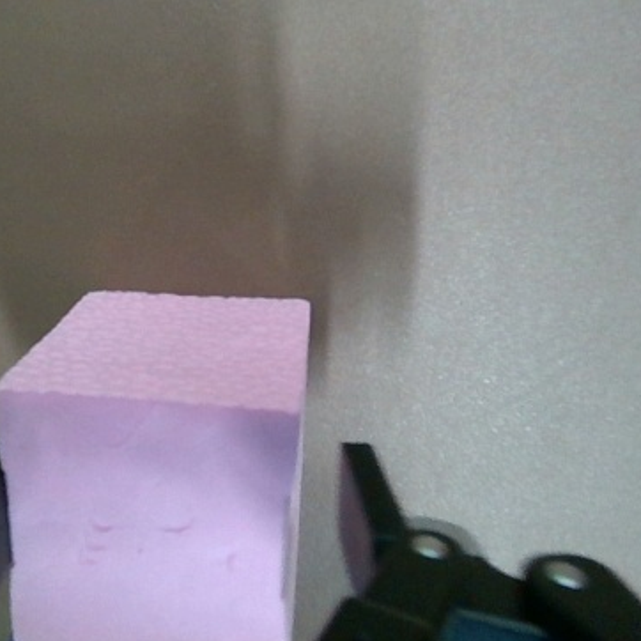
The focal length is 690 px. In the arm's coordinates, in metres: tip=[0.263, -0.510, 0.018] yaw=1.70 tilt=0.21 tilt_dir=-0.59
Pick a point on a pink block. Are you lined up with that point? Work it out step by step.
Pink block: pixel (147, 420)
Where the gripper would land: (183, 491)
Offset right in the image ≈ 0.001 m
Offset up in the image ≈ 0.037 m
Image right, in the arm's axes = (cos(yaw), sin(yaw)) = (cos(1.70), sin(1.70)) = (-0.129, 0.992)
Image up, in the arm's axes = (-sin(yaw), cos(yaw)) = (-0.992, -0.129)
Move = offset right × image right + offset up × image up = 0.001 × (-0.129, 0.992) + 0.037 × (-0.992, -0.129) = (-0.037, -0.004) m
Target = tip + move = (0.263, -0.510) + (-0.037, -0.004) = (0.226, -0.514) m
Length of the move = √((-0.037)² + (-0.004)²) = 0.037 m
Lined up (within 0.02 m)? 0.037 ≥ 0.02, so no
